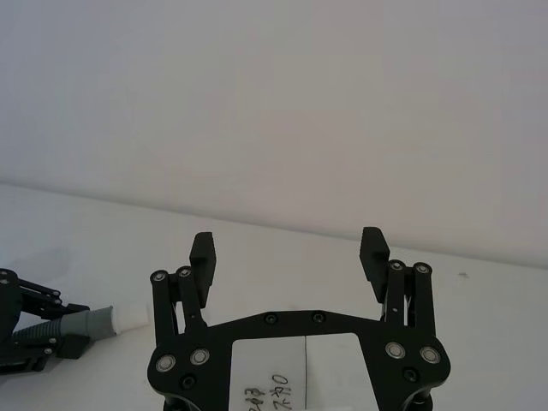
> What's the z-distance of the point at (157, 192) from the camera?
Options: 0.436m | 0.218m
0.436m
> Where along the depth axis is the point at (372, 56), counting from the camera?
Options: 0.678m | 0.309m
0.309m
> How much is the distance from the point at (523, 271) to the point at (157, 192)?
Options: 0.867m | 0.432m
0.432m
